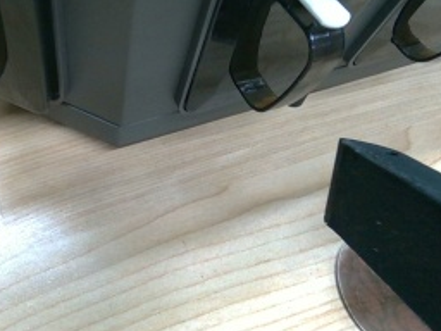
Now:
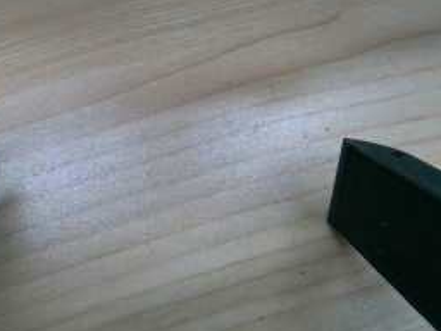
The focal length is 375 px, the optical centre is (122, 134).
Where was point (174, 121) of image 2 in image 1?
[125, 269]
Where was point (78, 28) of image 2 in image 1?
[65, 202]
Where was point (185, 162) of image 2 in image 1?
[131, 298]
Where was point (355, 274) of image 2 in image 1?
out of view
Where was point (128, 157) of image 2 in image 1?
[98, 296]
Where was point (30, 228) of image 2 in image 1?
out of view
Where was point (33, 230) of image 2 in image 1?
out of view
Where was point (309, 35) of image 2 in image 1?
[208, 203]
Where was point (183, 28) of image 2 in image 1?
[131, 200]
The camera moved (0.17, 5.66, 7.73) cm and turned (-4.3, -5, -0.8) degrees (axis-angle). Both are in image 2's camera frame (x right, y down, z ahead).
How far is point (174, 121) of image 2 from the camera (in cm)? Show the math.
Match in image 1: (125, 269)
Lens distortion: small
Corrected for the turn = (125, 269) rotated by (4.3, 5, 0.8) degrees = (156, 239)
Shift in y = 239 - 121 = 118 px
Pixels from centre = 239 - 134 = 105 px
Depth = (focal length * move down - pixels from centre * move ahead) / shift = (375 * 5.66 - 105 * 7.73) / 118 = (2122.5 - 811.65) / 118 = 1310.85 / 118 = 11.1 cm
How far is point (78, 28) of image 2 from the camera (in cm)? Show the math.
Match in image 1: (65, 202)
Lens distortion: small
Corrected for the turn = (65, 202) rotated by (4.3, 5, 0.8) degrees = (98, 172)
Shift in y = 172 - 28 = 144 px
Pixels from centre = 172 - 134 = 38 px
Depth = (focal length * move down - pixels from centre * move ahead) / shift = (375 * 5.66 - 38 * 7.73) / 144 = (2122.5 - 293.74) / 144 = 1828.76 / 144 = 12.7 cm
